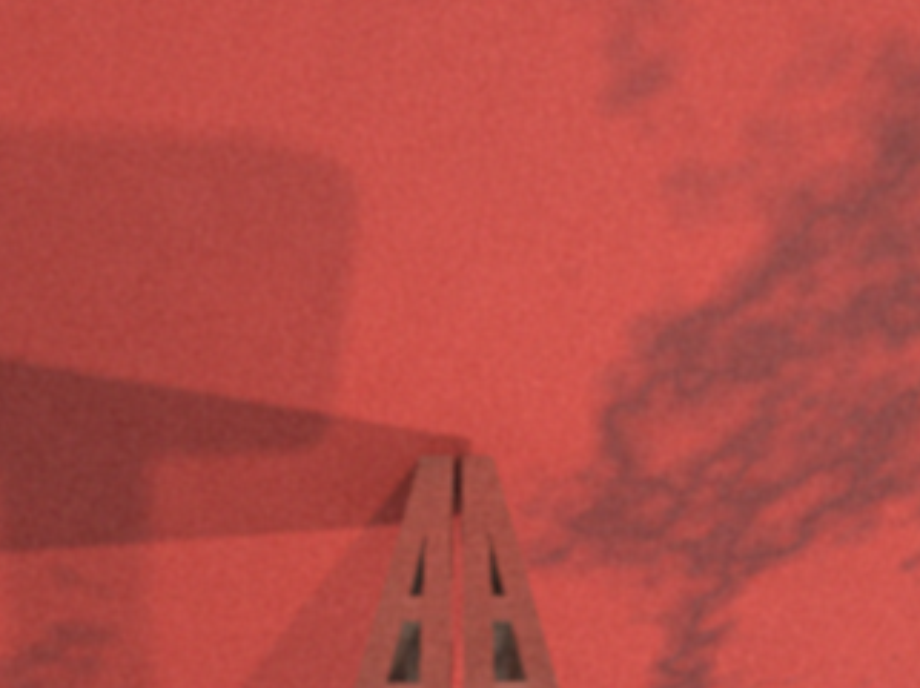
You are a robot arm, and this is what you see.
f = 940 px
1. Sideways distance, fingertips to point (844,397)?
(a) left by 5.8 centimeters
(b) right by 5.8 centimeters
(b)
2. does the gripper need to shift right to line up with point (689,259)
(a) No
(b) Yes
(b)
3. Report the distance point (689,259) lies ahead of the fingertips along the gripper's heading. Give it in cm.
1.0 centimeters
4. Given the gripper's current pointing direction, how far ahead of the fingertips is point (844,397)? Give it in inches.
0.6 inches
